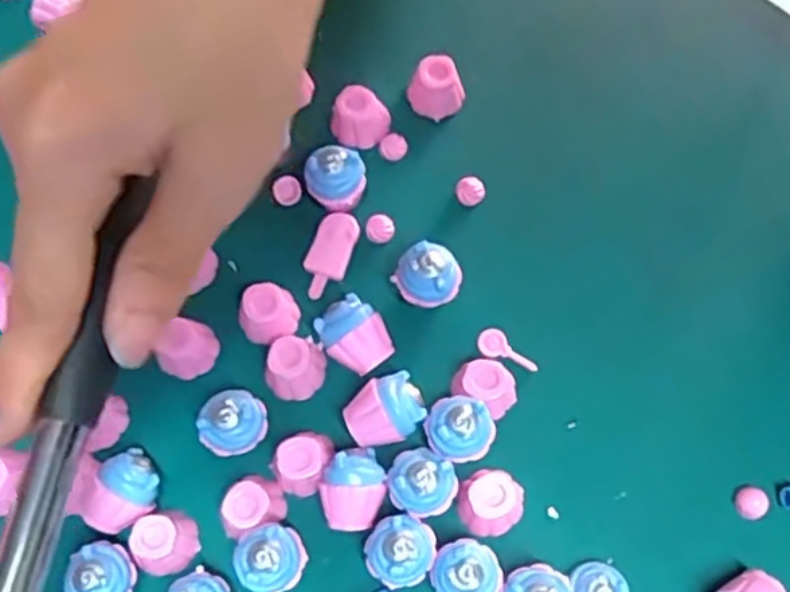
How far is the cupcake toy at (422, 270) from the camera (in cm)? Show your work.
Edge pixels: (391, 278), (462, 278)
Physical span ≈ 2.4 cm
Apparent span = 462 − 391 = 71 px
Focal length ≈ 820 px
Distance = focal length × physical span / apparent span = 820 × 2.4 / 71 = 27.7 cm
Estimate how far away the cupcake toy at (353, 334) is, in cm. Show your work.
Edge pixels: (330, 304), (378, 367)
Physical span ≈ 2.6 cm
Apparent span = √((378 − 330)² + (367 − 304)²) = 79 px
Distance = focal length × physical span / apparent span = 820 × 2.6 / 79 = 27.0 cm
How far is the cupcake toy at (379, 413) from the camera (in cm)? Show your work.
Edge pixels: (343, 410), (426, 410)
Physical span ≈ 2.6 cm
Apparent span = 426 − 343 = 83 px
Distance = focal length × physical span / apparent span = 820 × 2.6 / 83 = 25.7 cm
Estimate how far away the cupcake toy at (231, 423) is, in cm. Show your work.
Edge pixels: (195, 423), (268, 423)
Physical span ≈ 2.3 cm
Apparent span = 268 − 195 = 73 px
Distance = focal length × physical span / apparent span = 820 × 2.3 / 73 = 25.8 cm
